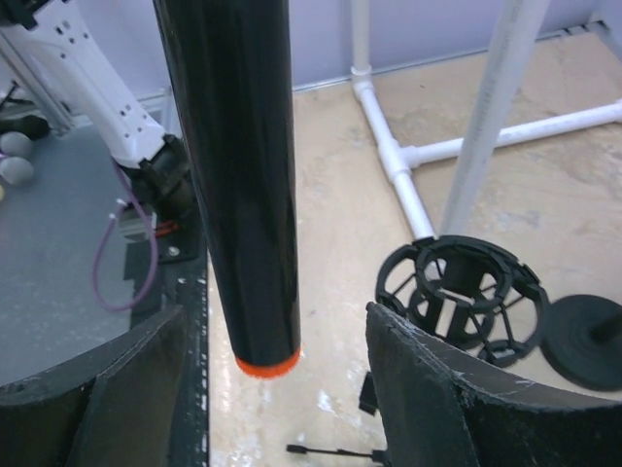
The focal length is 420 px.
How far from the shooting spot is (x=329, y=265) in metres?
0.59

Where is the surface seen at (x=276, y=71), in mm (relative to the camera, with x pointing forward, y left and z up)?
(118, 10, 45)

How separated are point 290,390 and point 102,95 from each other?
41.0cm

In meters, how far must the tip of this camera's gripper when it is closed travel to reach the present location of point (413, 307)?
0.13

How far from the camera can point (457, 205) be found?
419 millimetres

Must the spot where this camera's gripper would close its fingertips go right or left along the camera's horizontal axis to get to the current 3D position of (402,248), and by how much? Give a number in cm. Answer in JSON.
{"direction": "right", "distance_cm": 7.3}

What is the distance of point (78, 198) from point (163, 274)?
0.810 ft

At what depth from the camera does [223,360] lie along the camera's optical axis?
53.7 cm

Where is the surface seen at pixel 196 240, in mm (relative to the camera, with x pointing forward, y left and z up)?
(632, 174, -11)

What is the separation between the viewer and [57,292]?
0.61 m

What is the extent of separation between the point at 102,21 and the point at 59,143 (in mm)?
248

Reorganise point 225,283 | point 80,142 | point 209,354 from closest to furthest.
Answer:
point 225,283 → point 209,354 → point 80,142

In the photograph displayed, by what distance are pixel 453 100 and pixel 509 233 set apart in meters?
0.27

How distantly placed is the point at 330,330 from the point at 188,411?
0.20 meters

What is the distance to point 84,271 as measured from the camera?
628mm

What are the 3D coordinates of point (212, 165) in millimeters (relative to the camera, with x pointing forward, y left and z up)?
(127, 30, 21)

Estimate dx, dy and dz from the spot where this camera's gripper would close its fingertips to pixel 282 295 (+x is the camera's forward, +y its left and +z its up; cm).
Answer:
(1.7, -0.2, 0.4)

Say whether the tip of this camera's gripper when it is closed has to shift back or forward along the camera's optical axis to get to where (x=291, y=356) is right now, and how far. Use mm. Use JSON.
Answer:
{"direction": "forward", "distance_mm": 40}

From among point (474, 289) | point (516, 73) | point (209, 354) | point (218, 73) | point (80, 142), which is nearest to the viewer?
point (218, 73)

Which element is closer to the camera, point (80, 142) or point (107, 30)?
point (107, 30)

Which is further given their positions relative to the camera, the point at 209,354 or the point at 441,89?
the point at 441,89

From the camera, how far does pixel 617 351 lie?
0.47 meters

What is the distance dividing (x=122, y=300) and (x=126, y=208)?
0.552 feet

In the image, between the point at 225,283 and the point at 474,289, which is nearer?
the point at 225,283

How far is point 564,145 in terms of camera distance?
0.65m

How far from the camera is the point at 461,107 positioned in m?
0.72

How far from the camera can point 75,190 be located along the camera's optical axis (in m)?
0.72
